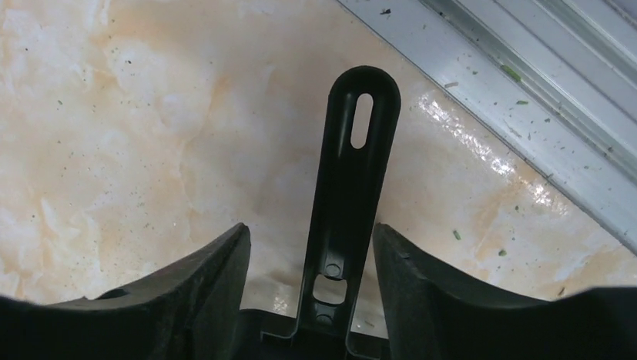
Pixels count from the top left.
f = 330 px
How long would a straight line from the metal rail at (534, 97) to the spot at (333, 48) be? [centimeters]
8.3 centimeters.
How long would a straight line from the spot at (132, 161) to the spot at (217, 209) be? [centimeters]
4.9 centimeters.
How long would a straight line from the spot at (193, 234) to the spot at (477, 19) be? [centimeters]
15.9 centimeters.
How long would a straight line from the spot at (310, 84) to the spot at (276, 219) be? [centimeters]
6.4 centimeters.
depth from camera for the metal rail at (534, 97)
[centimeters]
13.0 centimeters.
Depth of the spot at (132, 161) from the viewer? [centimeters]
16.5 centimeters.
